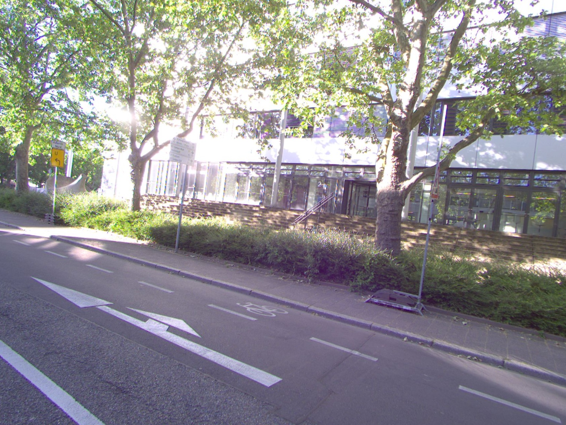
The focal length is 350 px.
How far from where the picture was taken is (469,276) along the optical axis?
7.72 metres

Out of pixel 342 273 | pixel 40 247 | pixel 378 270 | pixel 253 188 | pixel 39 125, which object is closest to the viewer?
pixel 378 270

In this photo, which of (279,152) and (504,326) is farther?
(279,152)

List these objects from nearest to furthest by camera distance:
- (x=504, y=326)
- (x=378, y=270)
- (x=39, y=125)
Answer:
(x=504, y=326) < (x=378, y=270) < (x=39, y=125)

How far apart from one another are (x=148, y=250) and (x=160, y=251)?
365 millimetres

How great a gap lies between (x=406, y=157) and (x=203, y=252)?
6465mm

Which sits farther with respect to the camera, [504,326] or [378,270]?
[378,270]

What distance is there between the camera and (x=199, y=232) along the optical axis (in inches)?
459

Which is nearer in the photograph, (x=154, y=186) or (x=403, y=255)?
(x=403, y=255)

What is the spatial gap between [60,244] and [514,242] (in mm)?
16150

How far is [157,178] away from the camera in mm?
32300

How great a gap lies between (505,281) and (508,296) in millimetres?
479

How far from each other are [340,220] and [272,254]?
8.90m

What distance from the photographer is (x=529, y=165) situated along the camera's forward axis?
57.2 feet

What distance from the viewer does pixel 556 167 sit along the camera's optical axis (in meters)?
16.9

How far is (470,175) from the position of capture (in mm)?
23077

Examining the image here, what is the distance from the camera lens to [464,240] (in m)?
14.1

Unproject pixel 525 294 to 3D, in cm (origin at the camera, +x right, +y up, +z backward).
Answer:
(489, -158, -703)

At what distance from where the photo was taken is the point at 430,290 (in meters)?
7.50

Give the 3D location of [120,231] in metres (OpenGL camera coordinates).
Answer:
(-6.16, -0.71, -13.18)

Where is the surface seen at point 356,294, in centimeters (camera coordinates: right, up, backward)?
(171, -183, -804)

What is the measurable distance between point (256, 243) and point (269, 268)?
3.48 ft

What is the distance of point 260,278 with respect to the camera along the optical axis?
8.82 metres
